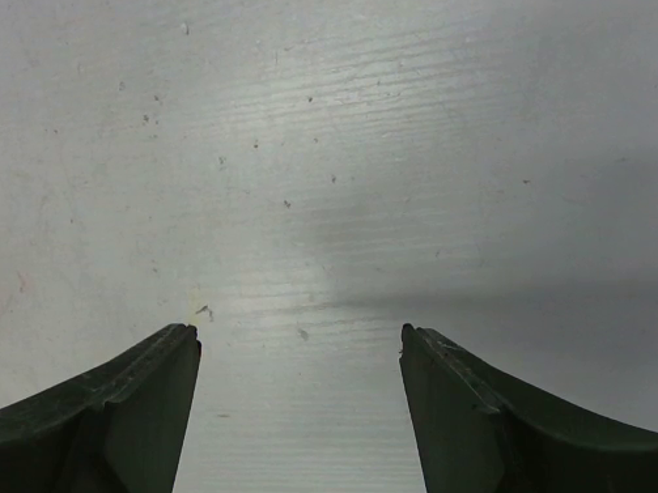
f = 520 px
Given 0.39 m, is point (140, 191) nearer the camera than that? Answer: yes
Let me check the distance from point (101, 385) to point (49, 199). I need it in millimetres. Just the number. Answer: 175
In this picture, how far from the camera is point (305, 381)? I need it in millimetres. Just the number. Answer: 214
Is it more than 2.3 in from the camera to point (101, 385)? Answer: yes
